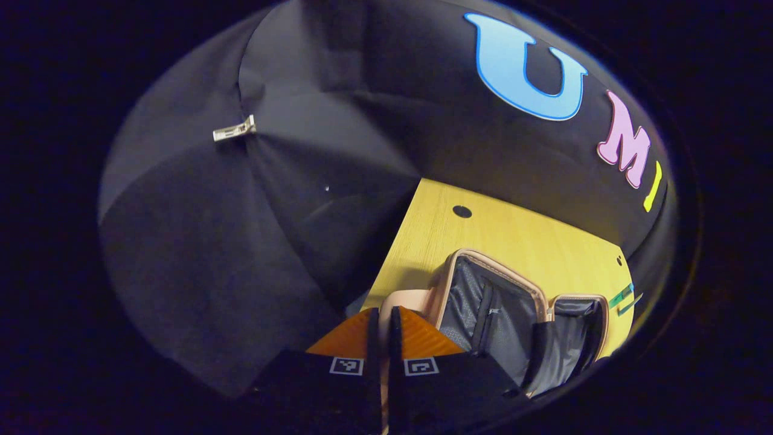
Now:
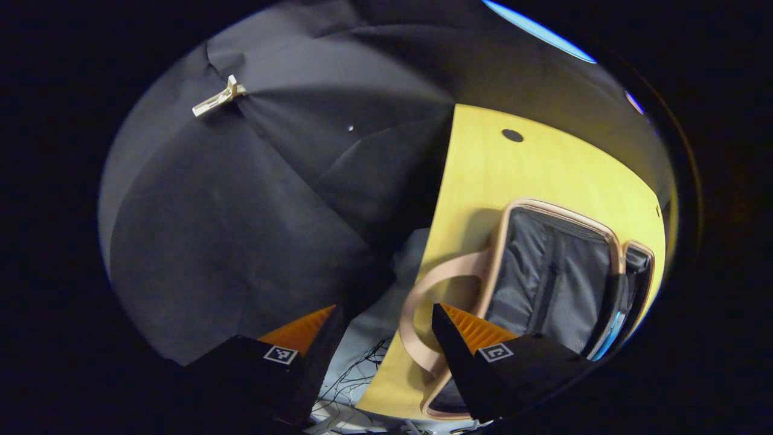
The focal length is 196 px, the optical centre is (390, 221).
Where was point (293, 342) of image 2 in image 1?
on the gripper
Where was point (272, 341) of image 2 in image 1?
on the gripper
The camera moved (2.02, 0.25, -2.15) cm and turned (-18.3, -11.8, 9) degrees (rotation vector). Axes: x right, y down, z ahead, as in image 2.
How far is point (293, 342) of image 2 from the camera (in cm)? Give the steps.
In image 1: it moves with the camera, so can't triangulate
Estimated depth ≈ 6.8 cm
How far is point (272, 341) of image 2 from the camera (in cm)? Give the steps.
In image 1: it moves with the camera, so can't triangulate
Estimated depth ≈ 6.5 cm
